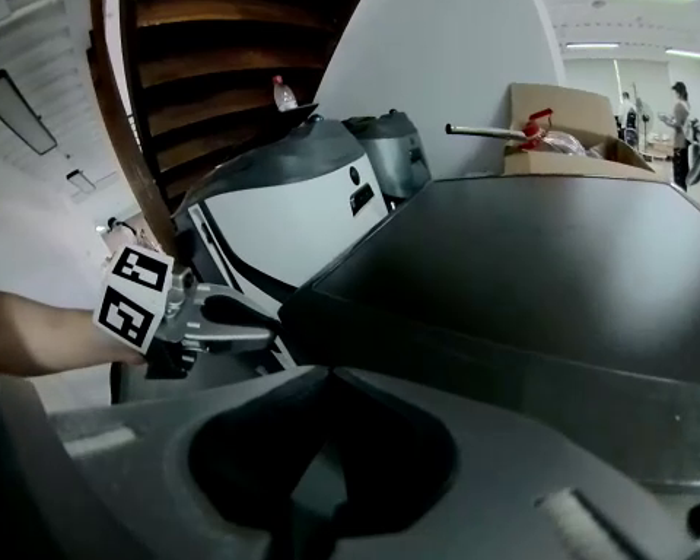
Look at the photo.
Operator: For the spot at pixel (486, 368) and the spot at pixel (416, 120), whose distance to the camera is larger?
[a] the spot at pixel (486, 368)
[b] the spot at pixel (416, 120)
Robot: [b]
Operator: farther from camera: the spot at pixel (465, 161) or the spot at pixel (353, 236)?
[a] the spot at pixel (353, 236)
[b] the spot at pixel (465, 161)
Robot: [b]
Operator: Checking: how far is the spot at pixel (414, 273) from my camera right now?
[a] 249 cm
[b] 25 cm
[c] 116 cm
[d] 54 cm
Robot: [b]
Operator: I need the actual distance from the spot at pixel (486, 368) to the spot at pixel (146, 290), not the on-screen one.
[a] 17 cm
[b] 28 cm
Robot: [b]
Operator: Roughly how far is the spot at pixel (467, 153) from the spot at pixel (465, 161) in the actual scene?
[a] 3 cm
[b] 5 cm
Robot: [b]
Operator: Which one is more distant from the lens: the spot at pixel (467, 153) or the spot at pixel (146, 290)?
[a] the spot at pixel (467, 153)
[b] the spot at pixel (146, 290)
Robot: [a]
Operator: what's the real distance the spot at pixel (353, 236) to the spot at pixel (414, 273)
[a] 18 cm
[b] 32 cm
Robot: [b]
